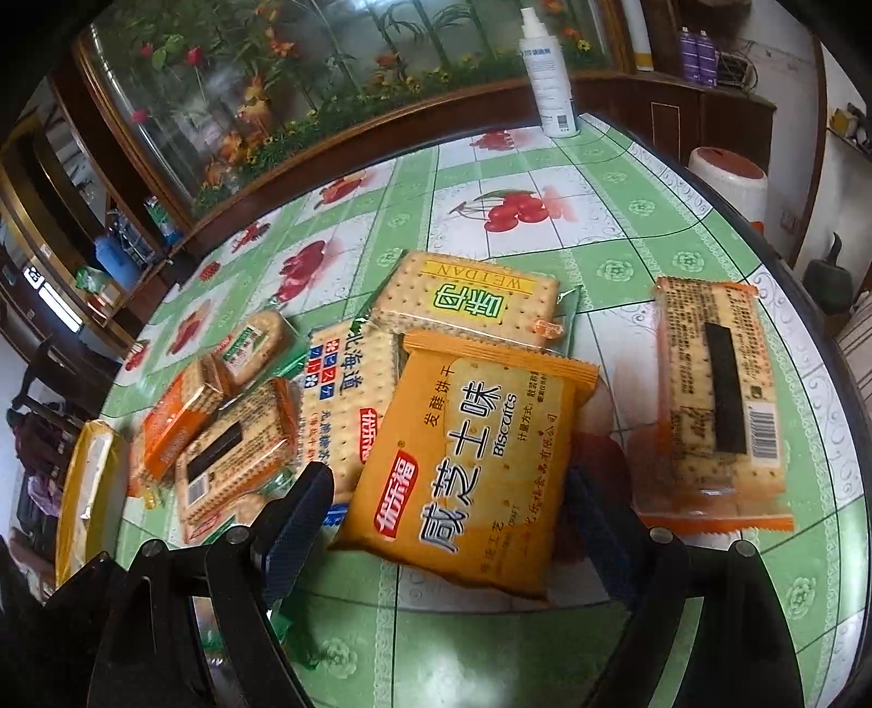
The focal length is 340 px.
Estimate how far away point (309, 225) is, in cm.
35.5
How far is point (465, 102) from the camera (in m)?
0.783
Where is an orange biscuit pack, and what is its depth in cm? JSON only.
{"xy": [458, 495], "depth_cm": 10.2}
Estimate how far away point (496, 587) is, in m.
0.090
